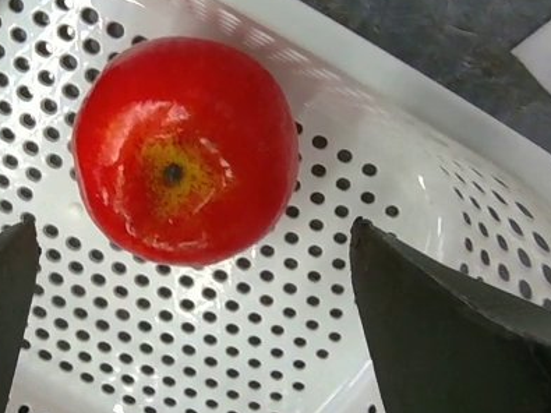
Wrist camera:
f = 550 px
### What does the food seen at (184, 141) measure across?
The food seen at (184, 141) is approximately 0.071 m in width.

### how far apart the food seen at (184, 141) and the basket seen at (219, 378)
Measured in 3D, the distance from the food seen at (184, 141) to the basket seen at (219, 378) is 0.151 m.

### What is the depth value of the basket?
Relative to the camera, the basket sits at a depth of 0.262 m.

